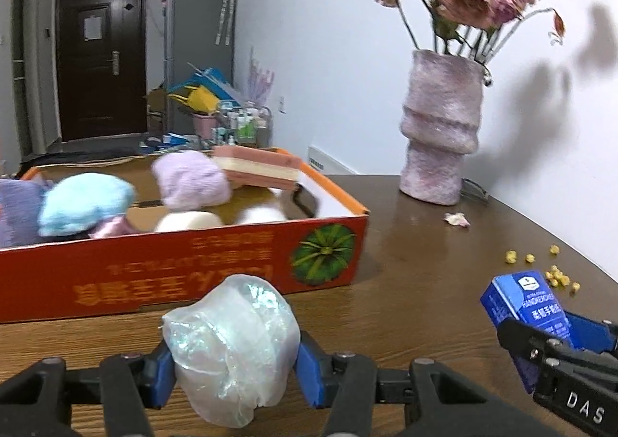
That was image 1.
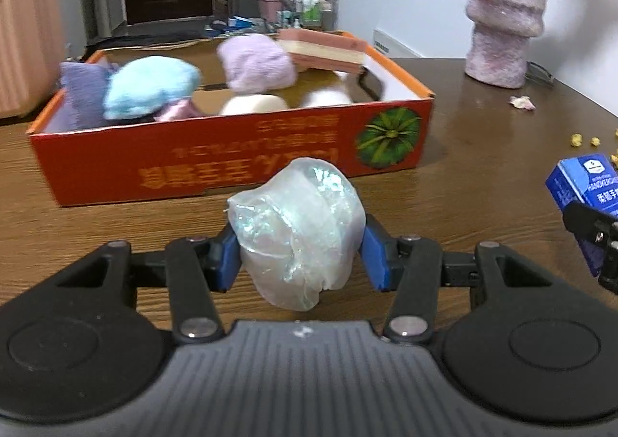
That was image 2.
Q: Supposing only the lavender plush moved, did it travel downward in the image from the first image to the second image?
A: No
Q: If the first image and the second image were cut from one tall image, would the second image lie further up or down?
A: Down
